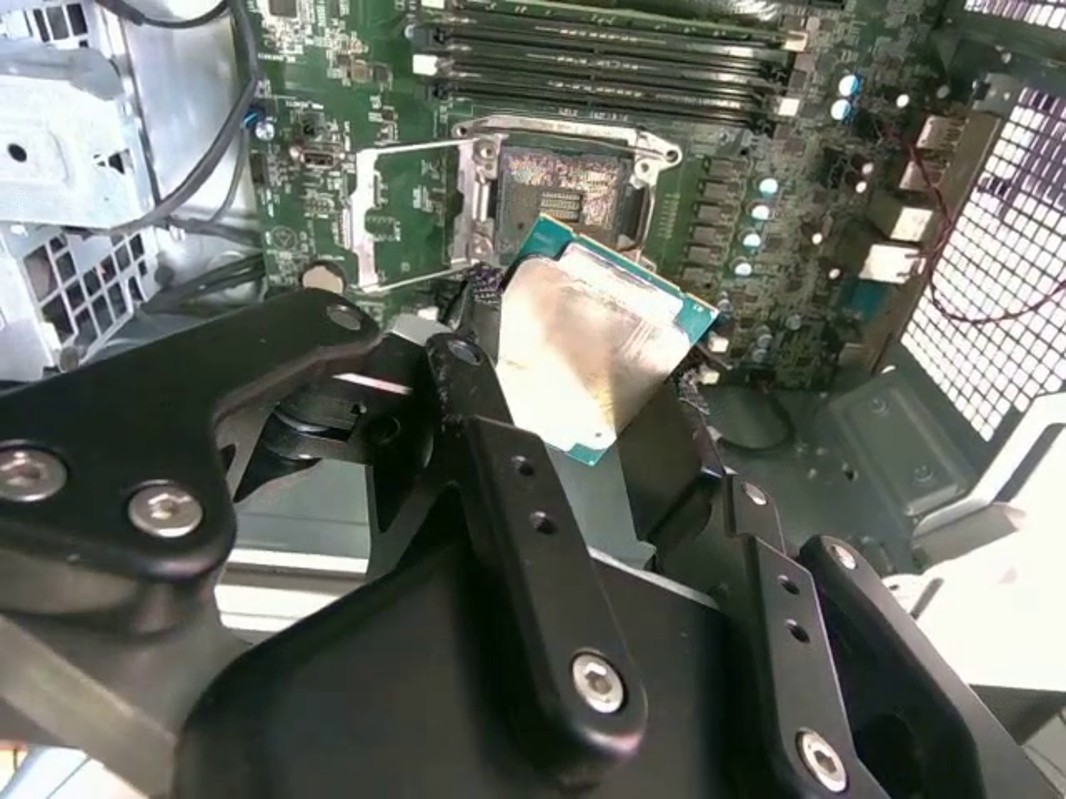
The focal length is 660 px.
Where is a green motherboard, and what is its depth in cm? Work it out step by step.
Pixel: (705, 137)
Edge pixels: (257, 193), (873, 193)
Apparent size = 873 − 257 = 616 px
Actual size ≈ 28.6 cm
Depth = focal length × actual size ÷ apparent size = 660 × 28.6 ÷ 616 = 30.6 cm
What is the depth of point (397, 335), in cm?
11.7
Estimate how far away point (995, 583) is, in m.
0.239
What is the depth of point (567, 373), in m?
0.149
